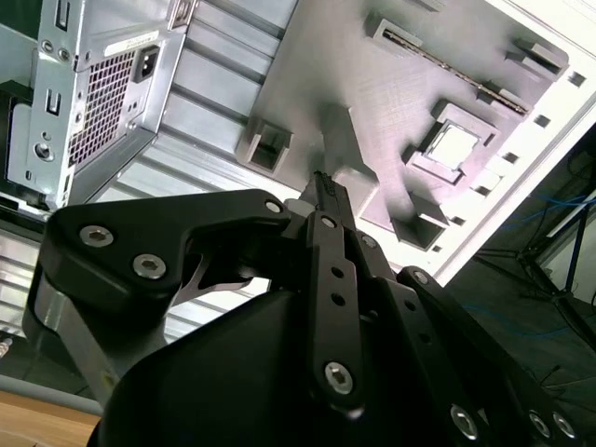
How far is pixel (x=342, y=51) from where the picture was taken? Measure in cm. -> 30.1 cm
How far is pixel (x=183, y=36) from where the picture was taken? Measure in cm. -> 29.6 cm
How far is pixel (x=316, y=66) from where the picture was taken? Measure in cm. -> 30.8 cm
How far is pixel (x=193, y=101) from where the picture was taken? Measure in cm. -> 33.1 cm
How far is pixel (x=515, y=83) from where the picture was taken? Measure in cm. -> 30.9 cm
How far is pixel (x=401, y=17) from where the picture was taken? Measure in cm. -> 28.5 cm
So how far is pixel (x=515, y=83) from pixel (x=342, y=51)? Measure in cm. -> 15.0 cm
